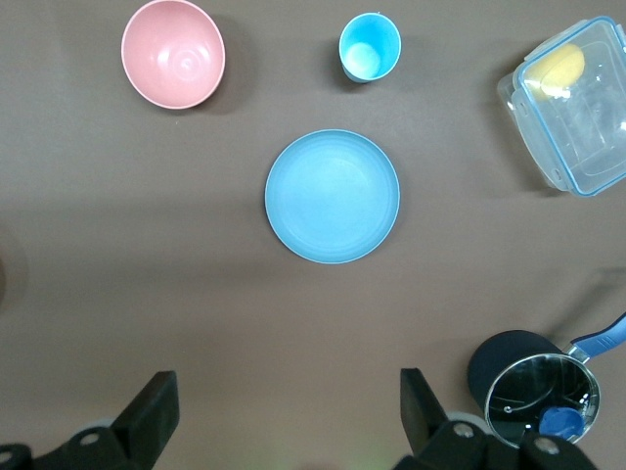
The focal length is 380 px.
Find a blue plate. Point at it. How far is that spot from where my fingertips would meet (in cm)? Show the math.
Where the fingertips would meet: pixel (290, 374), depth: about 16.4 cm
Blue plate: pixel (333, 196), depth: about 58.1 cm
Ahead = object depth - fingertip depth = 58.1 - 16.4 = 41.7 cm
Right of the fingertips: about 3.8 cm
Down from the fingertips: about -12.1 cm
Total distance = sqrt(ahead^2 + right^2 + down^2) = sqrt(41.7^2 + 3.8^2 + (-12.1)^2) = 43.6 cm
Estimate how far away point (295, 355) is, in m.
0.636
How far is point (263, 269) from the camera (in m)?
0.607
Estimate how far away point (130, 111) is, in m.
0.558
